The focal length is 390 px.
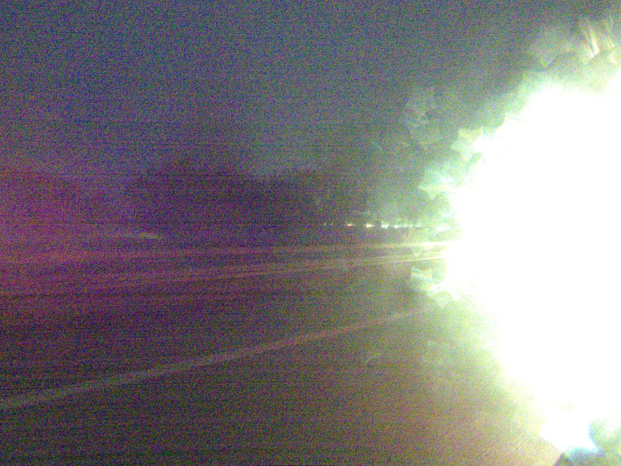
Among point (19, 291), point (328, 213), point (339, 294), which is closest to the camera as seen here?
point (19, 291)

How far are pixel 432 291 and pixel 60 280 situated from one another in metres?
8.45

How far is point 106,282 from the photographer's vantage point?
293 inches

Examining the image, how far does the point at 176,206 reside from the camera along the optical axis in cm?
1156

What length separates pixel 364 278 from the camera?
12378 millimetres

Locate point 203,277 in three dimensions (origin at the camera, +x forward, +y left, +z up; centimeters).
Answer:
(887, 249, -98)

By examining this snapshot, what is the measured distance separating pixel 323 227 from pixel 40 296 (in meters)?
16.2

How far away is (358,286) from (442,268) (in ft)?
18.2

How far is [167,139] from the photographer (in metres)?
12.0

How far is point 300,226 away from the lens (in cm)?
2169

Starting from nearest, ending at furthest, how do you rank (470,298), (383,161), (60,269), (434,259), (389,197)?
(60,269)
(470,298)
(434,259)
(383,161)
(389,197)

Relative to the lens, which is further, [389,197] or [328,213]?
[389,197]

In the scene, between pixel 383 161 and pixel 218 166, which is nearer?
pixel 218 166

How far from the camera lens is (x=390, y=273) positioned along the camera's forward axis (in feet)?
44.0

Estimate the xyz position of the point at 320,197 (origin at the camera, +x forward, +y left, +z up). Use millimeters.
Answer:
(22675, -596, 1993)

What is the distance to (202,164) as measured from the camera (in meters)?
11.5

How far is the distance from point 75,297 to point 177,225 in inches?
218

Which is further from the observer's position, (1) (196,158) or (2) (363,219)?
(2) (363,219)

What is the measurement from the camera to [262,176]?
13.1m

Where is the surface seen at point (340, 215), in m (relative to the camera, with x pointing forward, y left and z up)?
(20.32, -1.59, 0.90)

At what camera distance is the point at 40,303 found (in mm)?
6938

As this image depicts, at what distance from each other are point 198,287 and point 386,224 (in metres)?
14.8

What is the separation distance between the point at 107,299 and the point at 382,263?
30.4 ft
